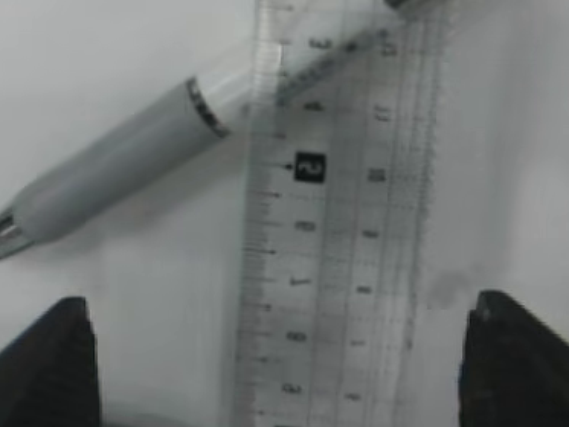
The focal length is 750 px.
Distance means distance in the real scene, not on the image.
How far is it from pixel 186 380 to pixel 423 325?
47 millimetres

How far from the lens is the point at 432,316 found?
140 millimetres

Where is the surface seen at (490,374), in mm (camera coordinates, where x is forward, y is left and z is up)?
(107, -29, -22)

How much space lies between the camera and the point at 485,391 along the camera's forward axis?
0.11m

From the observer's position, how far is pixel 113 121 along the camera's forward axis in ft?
0.44

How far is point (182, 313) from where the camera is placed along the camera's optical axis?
5.67 inches

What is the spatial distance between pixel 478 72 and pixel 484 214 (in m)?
0.03

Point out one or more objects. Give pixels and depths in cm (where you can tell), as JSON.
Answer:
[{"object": "clear ruler", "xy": [342, 205]}, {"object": "grey pen", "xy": [130, 165], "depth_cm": 12.6}]

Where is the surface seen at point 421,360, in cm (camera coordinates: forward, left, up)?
(14.3, -2.6, -2.7)

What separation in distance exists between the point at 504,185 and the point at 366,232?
0.03 meters

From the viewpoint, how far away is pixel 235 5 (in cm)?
12.5

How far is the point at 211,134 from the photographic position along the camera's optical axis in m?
0.12

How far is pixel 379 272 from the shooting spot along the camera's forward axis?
127 millimetres

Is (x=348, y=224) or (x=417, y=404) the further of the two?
(x=417, y=404)

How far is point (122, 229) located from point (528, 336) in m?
0.07

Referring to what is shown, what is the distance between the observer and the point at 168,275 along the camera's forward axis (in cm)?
14.2

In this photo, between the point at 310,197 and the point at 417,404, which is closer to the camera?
the point at 310,197
